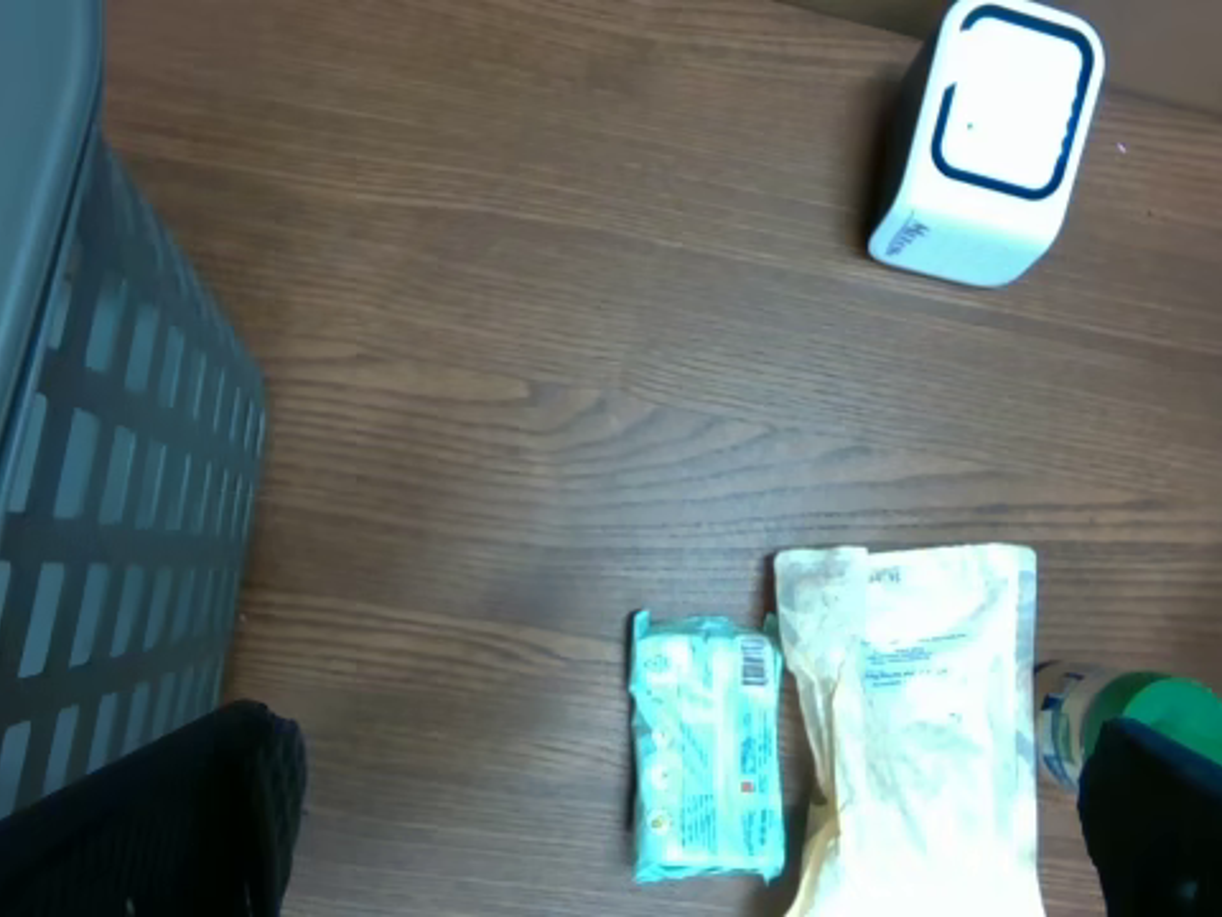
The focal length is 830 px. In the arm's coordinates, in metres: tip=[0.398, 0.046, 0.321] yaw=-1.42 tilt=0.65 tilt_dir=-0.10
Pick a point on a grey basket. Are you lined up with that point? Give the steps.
Grey basket: pixel (67, 385)
Where the gripper would land if lowered vertically: (560, 634)
Gap right in the image: about -0.122 m
Gap up in the image: about 0.062 m
Image right, in the arm's axes = (cos(yaw), sin(yaw)) = (cos(-1.42), sin(-1.42)) = (0.150, -0.989)
Image up, in the arm's axes = (-sin(yaw), cos(yaw)) = (0.989, 0.150)
Move = gap right * image right + gap up * image up = -0.122 * (0.150, -0.989) + 0.062 * (0.989, 0.150) = (0.043, 0.130) m
Goal = tip + move = (0.398, 0.046) + (0.043, 0.130) = (0.441, 0.176) m
Length of the move = sqrt(0.043^2 + 0.130^2) = 0.137 m
Lined up (within 0.02 m)? 0.137 >= 0.02, so no
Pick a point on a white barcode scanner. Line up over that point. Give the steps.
White barcode scanner: pixel (1001, 85)
Where the gripper would land if lowered vertically: (560, 634)
Gap right in the image: about 0.206 m
Gap up in the image: about 0.274 m
Image right, in the arm's axes = (cos(yaw), sin(yaw)) = (cos(-1.42), sin(-1.42)) = (0.150, -0.989)
Image up, in the arm's axes = (-sin(yaw), cos(yaw)) = (0.989, 0.150)
Move = gap right * image right + gap up * image up = 0.206 * (0.150, -0.989) + 0.274 * (0.989, 0.150) = (0.302, -0.163) m
Goal = tip + move = (0.398, 0.046) + (0.302, -0.163) = (0.700, -0.117) m
Length of the move = sqrt(0.302^2 + (-0.163)^2) = 0.343 m
Lined up already (within 0.02 m)? 0.343 >= 0.02, so no
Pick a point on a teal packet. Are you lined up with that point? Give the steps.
Teal packet: pixel (709, 663)
Where the gripper would land if lowered vertically: (560, 634)
Gap right in the image: about 0.071 m
Gap up in the image: about -0.013 m
Image right, in the arm's axes = (cos(yaw), sin(yaw)) = (cos(-1.42), sin(-1.42)) = (0.150, -0.989)
Image up, in the arm's axes = (-sin(yaw), cos(yaw)) = (0.989, 0.150)
Move = gap right * image right + gap up * image up = 0.071 * (0.150, -0.989) + (-0.013) * (0.989, 0.150) = (-0.002, -0.072) m
Goal = tip + move = (0.398, 0.046) + (-0.002, -0.072) = (0.396, -0.026) m
Length of the move = sqrt((-0.002)^2 + (-0.072)^2) = 0.072 m
Lined up (within 0.02 m)? 0.072 >= 0.02, so no
